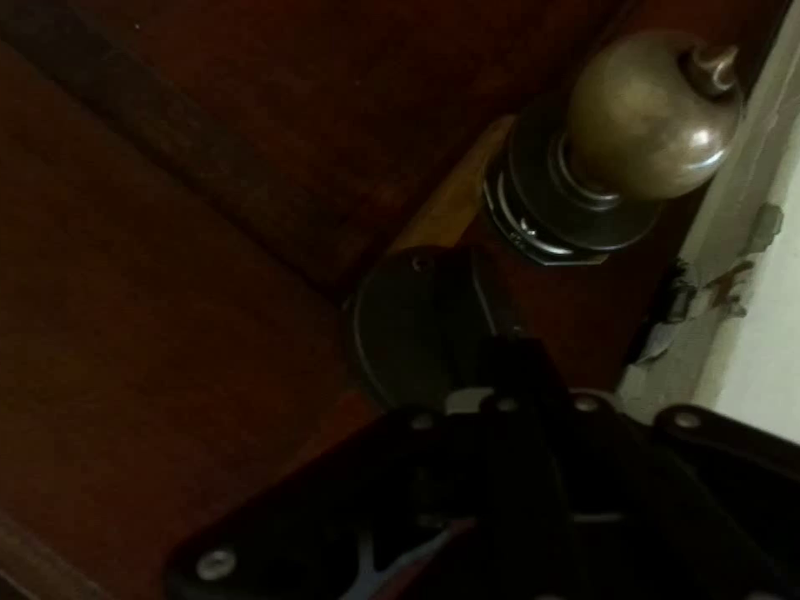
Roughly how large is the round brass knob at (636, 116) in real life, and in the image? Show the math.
True size ≈ 5.1 cm
Edge pixels: (567, 116), (741, 116)
Size in pixels = 741 - 567 = 174 px
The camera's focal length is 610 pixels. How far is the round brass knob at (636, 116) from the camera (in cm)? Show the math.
Distance from the camera = focal length * true size / size in pixels = 610 * 5.1 / 174 = 17.9 cm
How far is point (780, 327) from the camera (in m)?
0.214
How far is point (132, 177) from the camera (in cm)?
18.4
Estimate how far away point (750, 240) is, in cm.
23.6
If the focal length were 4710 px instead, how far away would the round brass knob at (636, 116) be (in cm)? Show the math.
Distance from the camera = focal length * true size / size in pixels = 4710 * 5.1 / 174 = 138.1 cm
